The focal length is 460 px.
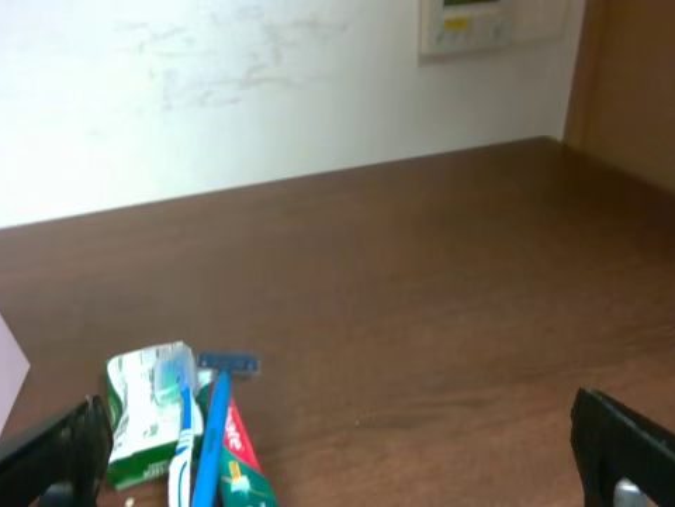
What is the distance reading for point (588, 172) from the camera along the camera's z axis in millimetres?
603

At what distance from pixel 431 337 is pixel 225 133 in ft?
1.237

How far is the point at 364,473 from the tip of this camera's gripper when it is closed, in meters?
0.194

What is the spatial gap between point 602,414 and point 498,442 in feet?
0.707

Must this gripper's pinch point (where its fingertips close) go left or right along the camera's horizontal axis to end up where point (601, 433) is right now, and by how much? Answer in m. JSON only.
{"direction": "right", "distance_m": 0.051}

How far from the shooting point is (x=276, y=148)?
0.606m

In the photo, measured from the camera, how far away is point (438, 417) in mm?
295

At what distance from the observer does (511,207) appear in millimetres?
531

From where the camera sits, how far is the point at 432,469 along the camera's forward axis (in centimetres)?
26.5

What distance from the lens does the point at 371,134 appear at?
0.637 m

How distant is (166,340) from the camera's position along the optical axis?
1.215ft

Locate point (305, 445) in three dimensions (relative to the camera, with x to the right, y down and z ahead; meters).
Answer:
(-0.020, 0.119, 0.282)

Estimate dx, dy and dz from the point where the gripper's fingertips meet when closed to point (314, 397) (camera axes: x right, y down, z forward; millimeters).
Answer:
(-14, 64, 218)

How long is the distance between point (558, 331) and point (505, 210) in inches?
7.99

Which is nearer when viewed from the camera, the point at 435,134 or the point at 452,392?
the point at 452,392

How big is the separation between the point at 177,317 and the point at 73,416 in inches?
12.75

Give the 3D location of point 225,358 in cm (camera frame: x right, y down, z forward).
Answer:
(-7.6, 7.1, 30.7)

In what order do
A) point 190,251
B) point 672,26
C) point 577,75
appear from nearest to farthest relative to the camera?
point 190,251
point 672,26
point 577,75

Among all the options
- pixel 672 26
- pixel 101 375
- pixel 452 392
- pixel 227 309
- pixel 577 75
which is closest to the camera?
pixel 452 392

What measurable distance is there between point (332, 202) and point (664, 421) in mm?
389

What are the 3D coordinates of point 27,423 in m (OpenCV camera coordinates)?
(-0.213, 0.116, 0.306)

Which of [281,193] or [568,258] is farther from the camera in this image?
[281,193]

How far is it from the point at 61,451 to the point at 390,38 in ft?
1.960

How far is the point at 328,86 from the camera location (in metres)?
0.585

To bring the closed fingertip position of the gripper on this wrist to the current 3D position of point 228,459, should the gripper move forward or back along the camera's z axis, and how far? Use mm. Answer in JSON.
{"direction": "forward", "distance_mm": 158}

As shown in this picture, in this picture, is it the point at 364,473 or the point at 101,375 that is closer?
the point at 364,473

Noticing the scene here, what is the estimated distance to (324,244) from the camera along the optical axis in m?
0.482
